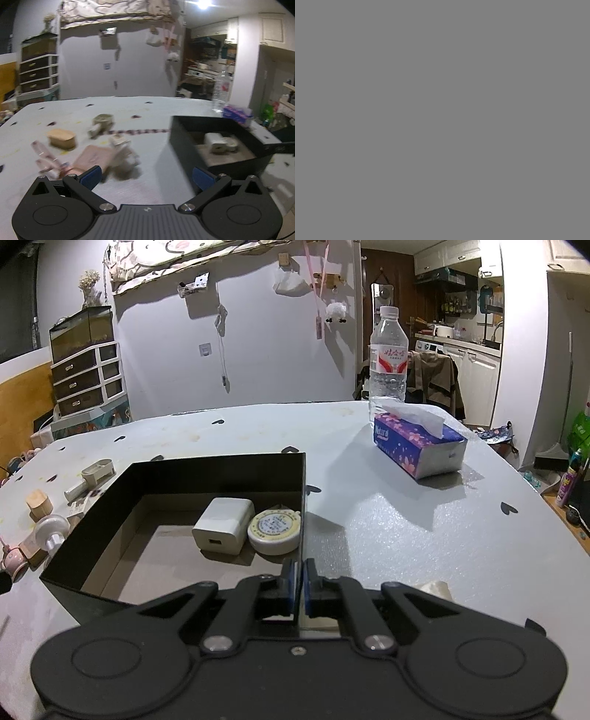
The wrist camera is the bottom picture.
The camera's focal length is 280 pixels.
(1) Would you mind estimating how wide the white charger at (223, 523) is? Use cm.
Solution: 4.8
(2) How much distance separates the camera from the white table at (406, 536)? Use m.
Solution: 0.252
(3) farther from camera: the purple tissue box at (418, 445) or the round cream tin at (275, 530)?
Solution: purple tissue box
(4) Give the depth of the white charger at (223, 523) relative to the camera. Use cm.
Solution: 23.6
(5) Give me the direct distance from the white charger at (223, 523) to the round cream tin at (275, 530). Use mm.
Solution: 46
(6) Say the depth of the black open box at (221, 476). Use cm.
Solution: 27.1
